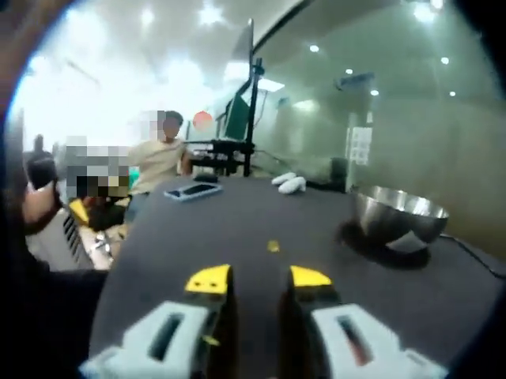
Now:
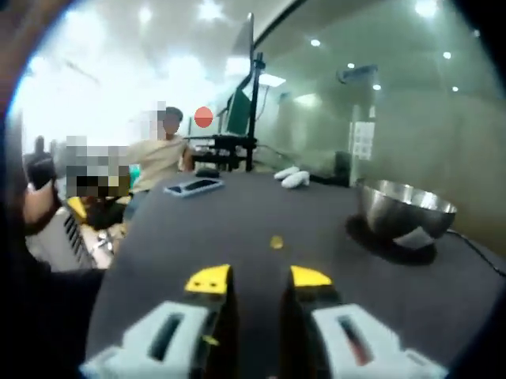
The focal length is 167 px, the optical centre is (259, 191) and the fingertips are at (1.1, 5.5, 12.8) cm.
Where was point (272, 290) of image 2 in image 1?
[271, 290]
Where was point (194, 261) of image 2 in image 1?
[193, 263]
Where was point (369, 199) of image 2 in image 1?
[363, 205]
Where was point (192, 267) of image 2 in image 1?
[192, 268]
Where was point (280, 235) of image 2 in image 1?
[276, 239]
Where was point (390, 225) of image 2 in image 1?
[384, 229]
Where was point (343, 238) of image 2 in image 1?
[339, 242]
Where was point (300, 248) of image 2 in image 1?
[296, 252]
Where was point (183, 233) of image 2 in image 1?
[182, 236]
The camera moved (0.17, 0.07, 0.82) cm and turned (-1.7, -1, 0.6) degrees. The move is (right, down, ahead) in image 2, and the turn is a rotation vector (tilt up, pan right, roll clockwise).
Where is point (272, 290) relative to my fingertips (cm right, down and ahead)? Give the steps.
Same point in image 1: (271, 290)
Lens distortion: too large to triangulate
Depth ≈ 13.5 cm
Right of the camera ≈ 1.2 cm
Down from the camera ≈ 9.2 cm
Offset = (right, down, depth) - fingertips = (1.2, 9.2, 13.5) - (1.1, 5.5, 12.8) = (0.1, 3.7, 0.7) cm
If I closed now, would that point be between the fingertips? no
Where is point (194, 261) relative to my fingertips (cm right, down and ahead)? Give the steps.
Same point in image 1: (193, 263)
Lens distortion: too large to triangulate
Depth ≈ 16.1 cm
Right of the camera ≈ -7.1 cm
Down from the camera ≈ 7.7 cm
Offset = (right, down, depth) - fingertips = (-7.1, 7.7, 16.1) - (1.1, 5.5, 12.8) = (-8.2, 2.2, 3.3) cm
If I closed now, would that point be between the fingertips? no
